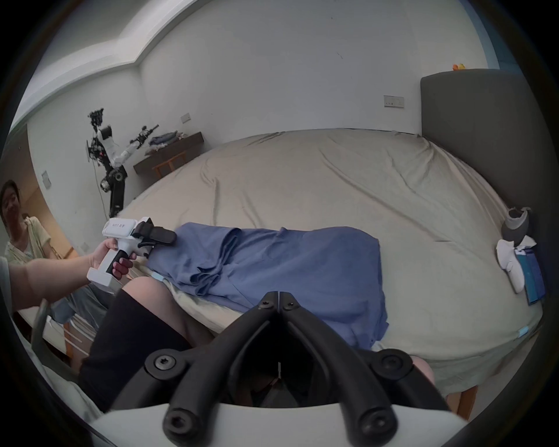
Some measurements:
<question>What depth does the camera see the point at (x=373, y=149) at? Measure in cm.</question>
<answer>64.2</answer>
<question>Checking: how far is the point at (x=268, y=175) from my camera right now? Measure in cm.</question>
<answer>58.3</answer>
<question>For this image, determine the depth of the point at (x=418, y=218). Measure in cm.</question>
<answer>27.1</answer>
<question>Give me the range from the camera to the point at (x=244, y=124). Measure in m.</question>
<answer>1.431</answer>
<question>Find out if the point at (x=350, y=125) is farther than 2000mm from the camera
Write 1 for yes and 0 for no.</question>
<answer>0</answer>
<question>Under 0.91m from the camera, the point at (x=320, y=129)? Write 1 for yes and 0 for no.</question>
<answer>0</answer>
